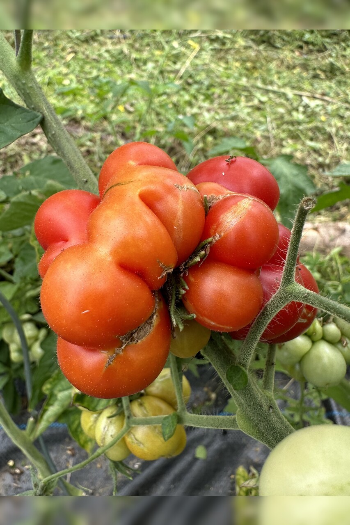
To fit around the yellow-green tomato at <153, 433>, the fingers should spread 3.2 cm.
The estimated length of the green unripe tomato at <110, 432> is 3.0 cm.
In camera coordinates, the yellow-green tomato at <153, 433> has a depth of 31.6 cm.
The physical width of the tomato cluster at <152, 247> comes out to 9.8 cm.
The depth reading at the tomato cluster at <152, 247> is 20.3 cm.
